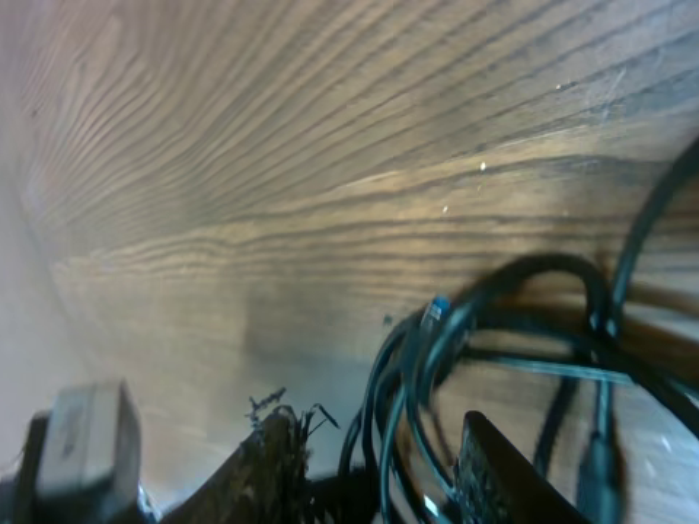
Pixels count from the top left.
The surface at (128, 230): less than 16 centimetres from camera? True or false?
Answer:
False.
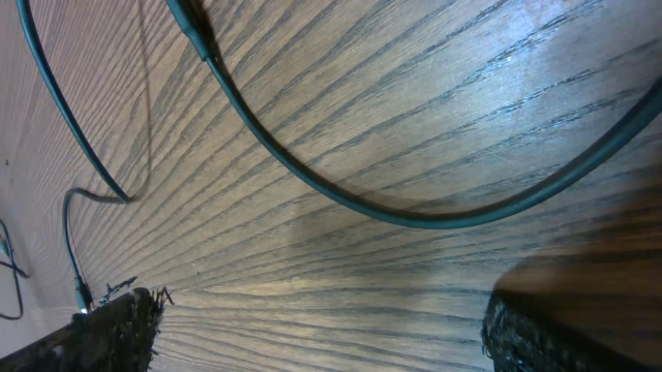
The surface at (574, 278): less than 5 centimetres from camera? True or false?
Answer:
False.
